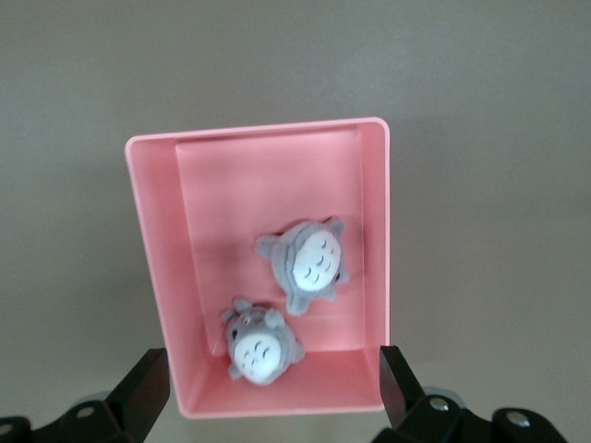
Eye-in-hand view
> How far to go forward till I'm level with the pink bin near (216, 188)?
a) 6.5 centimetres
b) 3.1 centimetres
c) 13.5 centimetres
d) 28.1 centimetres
d
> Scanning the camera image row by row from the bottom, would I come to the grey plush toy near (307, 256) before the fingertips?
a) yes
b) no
b
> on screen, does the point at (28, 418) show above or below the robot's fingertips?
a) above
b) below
b
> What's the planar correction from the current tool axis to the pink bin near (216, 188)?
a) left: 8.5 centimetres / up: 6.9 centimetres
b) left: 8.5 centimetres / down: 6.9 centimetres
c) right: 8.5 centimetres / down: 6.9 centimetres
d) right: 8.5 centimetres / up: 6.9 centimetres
a
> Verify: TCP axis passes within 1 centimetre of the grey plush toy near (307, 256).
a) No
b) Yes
a
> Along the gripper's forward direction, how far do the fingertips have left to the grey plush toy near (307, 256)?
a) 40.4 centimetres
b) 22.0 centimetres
b
